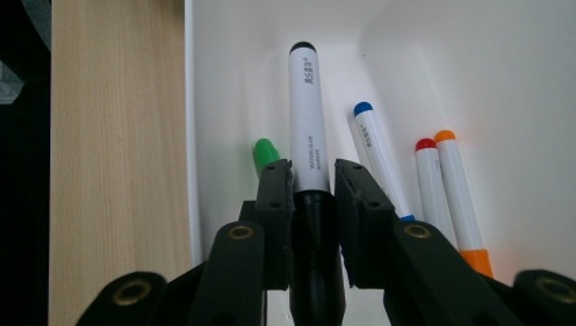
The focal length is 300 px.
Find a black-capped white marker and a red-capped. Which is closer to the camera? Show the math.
Black-capped white marker: pixel (309, 129), depth ≈ 11.8 cm
Red-capped: pixel (429, 181), depth ≈ 20.9 cm
Depths: 11.8 < 20.9
Closer to the camera: black-capped white marker
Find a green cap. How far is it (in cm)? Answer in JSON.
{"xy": [264, 152], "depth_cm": 20.7}
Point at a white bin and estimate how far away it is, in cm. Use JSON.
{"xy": [491, 61], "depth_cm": 19.8}
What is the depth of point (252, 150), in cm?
21.6
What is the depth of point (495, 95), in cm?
19.8
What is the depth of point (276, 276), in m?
0.074
